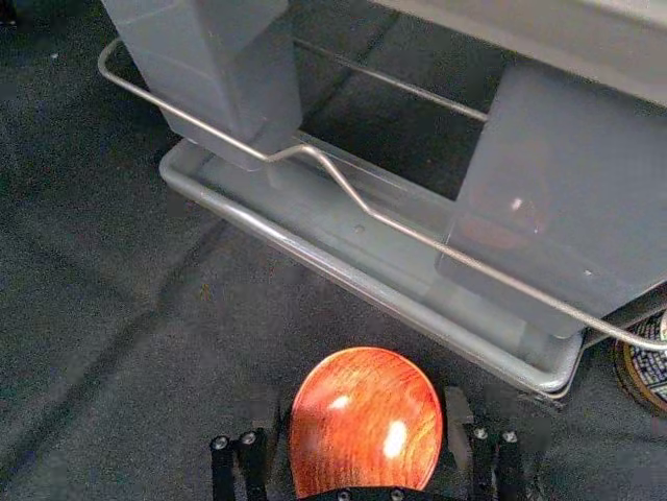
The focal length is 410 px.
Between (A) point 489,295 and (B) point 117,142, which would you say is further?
(B) point 117,142

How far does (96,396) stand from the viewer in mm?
197

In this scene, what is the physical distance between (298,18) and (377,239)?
0.706 feet

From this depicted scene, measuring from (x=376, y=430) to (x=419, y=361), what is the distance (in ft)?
0.135

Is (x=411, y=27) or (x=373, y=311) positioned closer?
(x=373, y=311)

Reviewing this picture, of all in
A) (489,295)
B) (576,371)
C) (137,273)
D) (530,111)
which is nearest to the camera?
(530,111)

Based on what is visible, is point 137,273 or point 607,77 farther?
point 137,273

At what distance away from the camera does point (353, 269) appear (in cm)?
20.0

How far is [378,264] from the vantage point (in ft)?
0.698

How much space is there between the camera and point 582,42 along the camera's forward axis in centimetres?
6.3

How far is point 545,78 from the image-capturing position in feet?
0.267

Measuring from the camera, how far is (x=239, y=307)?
213 mm

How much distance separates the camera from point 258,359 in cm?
20.1

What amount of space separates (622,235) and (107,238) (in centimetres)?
23.9

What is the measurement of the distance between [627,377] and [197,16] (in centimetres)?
22.1

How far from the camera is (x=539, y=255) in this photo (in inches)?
4.84

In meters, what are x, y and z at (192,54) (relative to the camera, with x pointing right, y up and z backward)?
(-0.049, 0.069, -0.142)

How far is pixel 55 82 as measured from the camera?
11.28 inches

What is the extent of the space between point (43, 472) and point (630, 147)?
0.248 metres

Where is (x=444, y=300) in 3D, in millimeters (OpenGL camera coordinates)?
(55, -24, -202)

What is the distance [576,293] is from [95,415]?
0.691ft

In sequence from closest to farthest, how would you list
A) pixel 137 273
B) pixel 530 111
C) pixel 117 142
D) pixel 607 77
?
pixel 607 77, pixel 530 111, pixel 137 273, pixel 117 142

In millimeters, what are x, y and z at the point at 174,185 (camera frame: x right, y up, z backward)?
(-88, 37, -226)
